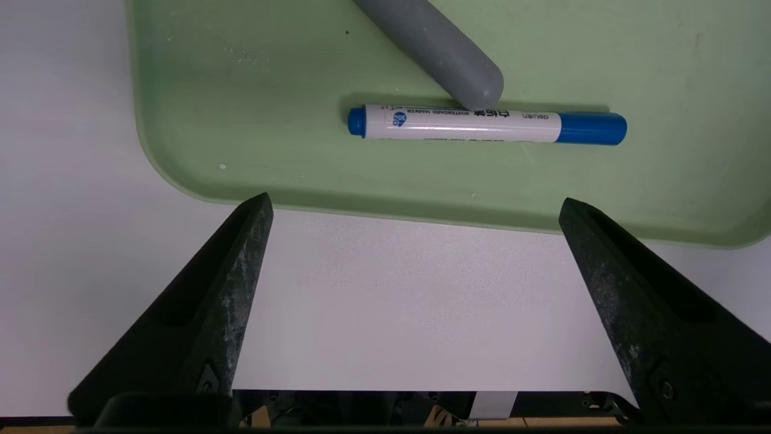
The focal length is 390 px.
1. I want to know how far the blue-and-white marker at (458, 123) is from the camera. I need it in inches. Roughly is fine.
7 in
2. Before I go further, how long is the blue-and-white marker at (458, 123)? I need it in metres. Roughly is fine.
0.15 m
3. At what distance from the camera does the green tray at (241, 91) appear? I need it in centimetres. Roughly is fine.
18 cm
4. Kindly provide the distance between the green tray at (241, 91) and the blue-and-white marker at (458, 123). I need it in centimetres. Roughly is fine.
10 cm
